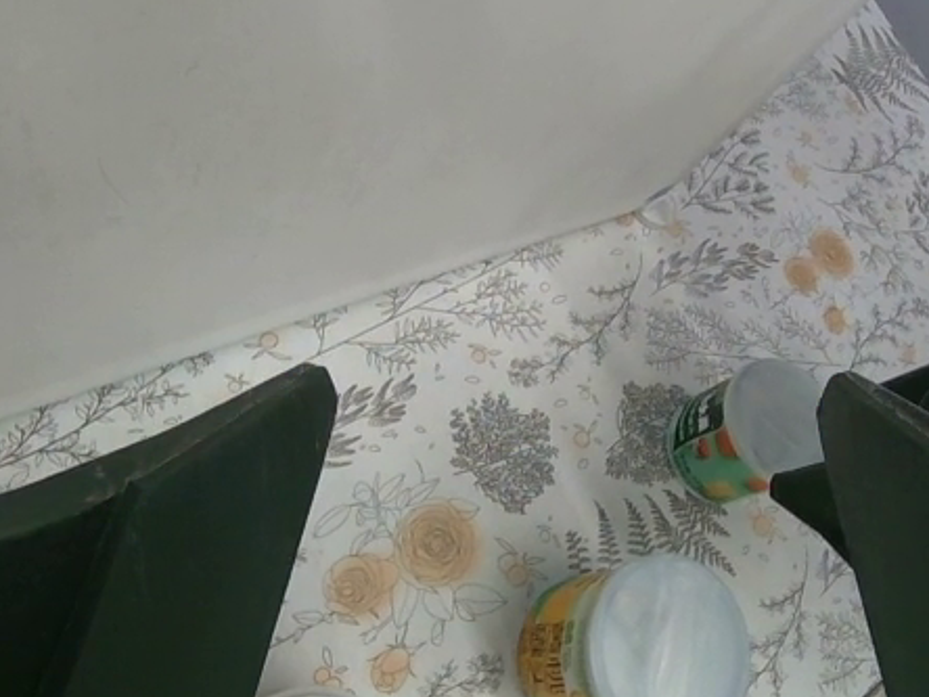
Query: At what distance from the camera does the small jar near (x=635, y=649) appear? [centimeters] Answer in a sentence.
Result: It's roughly 32.1 centimeters from the lens.
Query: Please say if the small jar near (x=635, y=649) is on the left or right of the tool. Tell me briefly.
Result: Right, judging by the image.
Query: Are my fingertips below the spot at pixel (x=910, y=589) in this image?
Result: No.
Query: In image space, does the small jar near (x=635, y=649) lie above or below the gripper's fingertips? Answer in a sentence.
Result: The small jar near (x=635, y=649) appears below the gripper's fingertips in the image.
